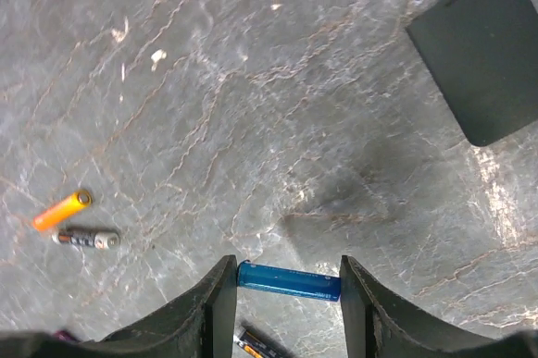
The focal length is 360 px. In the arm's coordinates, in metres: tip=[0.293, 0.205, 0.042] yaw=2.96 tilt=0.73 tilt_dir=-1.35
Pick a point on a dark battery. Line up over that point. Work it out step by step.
Dark battery: at (86, 239)
Spot straight below the gripper: (290, 265)
Gap right in the picture ~ -0.132 m
Gap up in the picture ~ -0.004 m
Picture right, in the arm's axes = (cos(yaw), sin(yaw)) = (cos(2.96), sin(2.96)) = (-0.984, 0.181)
Picture up, in the arm's axes = (-sin(yaw), cos(yaw)) = (-0.181, -0.984)
Move = gap right * picture right + gap up * picture up = -0.132 * (-0.984, 0.181) + (-0.004) * (-0.181, -0.984) = (0.131, -0.020) m
Goal = tip + move = (0.293, 0.205) + (0.131, -0.020) = (0.424, 0.185) m
Length of the move = sqrt(0.131**2 + (-0.020)**2) = 0.133 m
Lined up before the move (within 0.02 m)? 0.133 >= 0.02, so no
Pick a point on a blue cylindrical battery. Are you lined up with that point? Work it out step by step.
Blue cylindrical battery: at (289, 282)
Spot straight below the gripper: (290, 265)
Gap right in the picture ~ 0.001 m
Gap up in the picture ~ -0.006 m
Picture right, in the arm's axes = (cos(yaw), sin(yaw)) = (cos(2.96), sin(2.96)) = (-0.984, 0.181)
Picture up, in the arm's axes = (-sin(yaw), cos(yaw)) = (-0.181, -0.984)
Move = gap right * picture right + gap up * picture up = 0.001 * (-0.984, 0.181) + (-0.006) * (-0.181, -0.984) = (0.000, 0.006) m
Goal = tip + move = (0.293, 0.205) + (0.000, 0.006) = (0.293, 0.211) m
Length of the move = sqrt(0.000**2 + 0.006**2) = 0.006 m
Lined up (within 0.02 m)? 0.006 < 0.02, so yes
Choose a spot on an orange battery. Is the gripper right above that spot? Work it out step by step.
Orange battery: at (61, 209)
Spot straight below the gripper: (290, 265)
Gap right in the picture ~ -0.148 m
Gap up in the picture ~ 0.013 m
Picture right, in the arm's axes = (cos(yaw), sin(yaw)) = (cos(2.96), sin(2.96)) = (-0.984, 0.181)
Picture up, in the arm's axes = (-sin(yaw), cos(yaw)) = (-0.181, -0.984)
Move = gap right * picture right + gap up * picture up = -0.148 * (-0.984, 0.181) + 0.013 * (-0.181, -0.984) = (0.143, -0.040) m
Goal = tip + move = (0.293, 0.205) + (0.143, -0.040) = (0.436, 0.165) m
Length of the move = sqrt(0.143**2 + (-0.040)**2) = 0.148 m
Lined up (within 0.02 m)? 0.148 >= 0.02, so no
